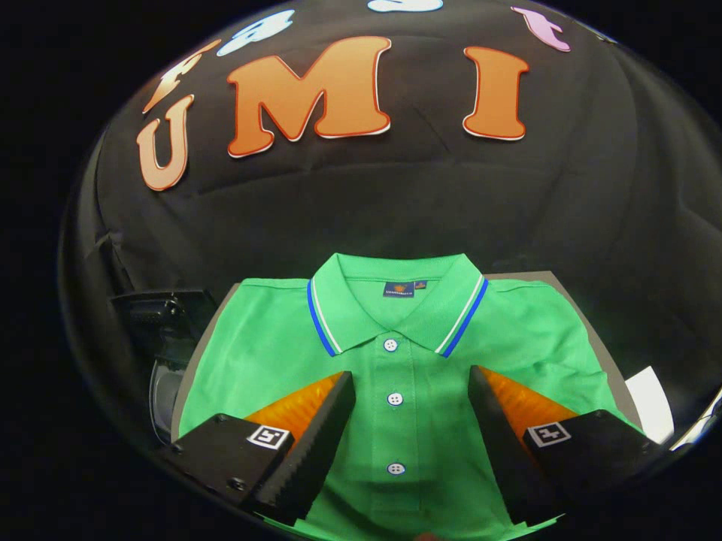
[request] quick q: pixel x=515, y=308 under 30 cm from the cam? Write 1 for yes and 0 for no.
[reply] 1
[request] Is it the case that pixel x=379, y=139 lies farther from the camera than pixel x=368, y=208? Write 1 for yes and 0 for no.
[reply] 0
[request] From pixel x=379, y=139, how far is pixel x=244, y=315 in centimeters? Reply in plain English.
[reply] It's about 45.6 cm.
[request] How far is pixel x=515, y=308 from pixel x=297, y=206 in centimeters? Reply in plain English.
[reply] Straight line: 53.0 cm.
[request] What's the camera's distance to pixel x=297, y=206 in centimeters? Reply in plain English.
[reply] Roughly 55.9 cm from the viewpoint.
[request] Compare pixel x=484, y=196 with pixel x=244, y=315: which one is closer to the camera? Reply in plain English.
[reply] Pretty sure it's pixel x=244, y=315.
